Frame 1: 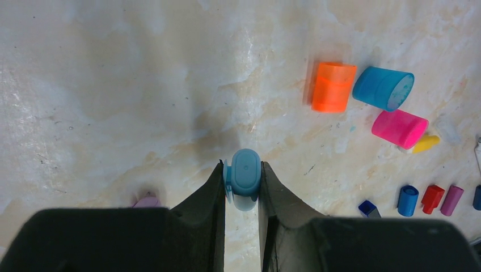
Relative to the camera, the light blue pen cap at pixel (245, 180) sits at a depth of 11.5 cm.
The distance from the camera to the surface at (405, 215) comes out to 25.9 cm.
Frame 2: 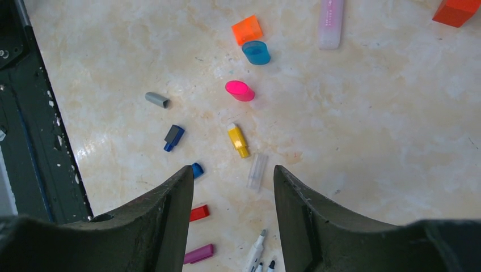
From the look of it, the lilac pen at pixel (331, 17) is 25.6 cm from the camera.
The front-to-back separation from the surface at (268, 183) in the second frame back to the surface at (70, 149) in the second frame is 8.3 cm.
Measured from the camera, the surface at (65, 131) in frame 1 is 12.2 cm away.
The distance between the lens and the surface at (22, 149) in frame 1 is 11.9 cm.
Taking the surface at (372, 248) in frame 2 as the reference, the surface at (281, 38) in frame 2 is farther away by 23.4 cm.
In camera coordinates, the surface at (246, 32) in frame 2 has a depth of 27.8 cm.
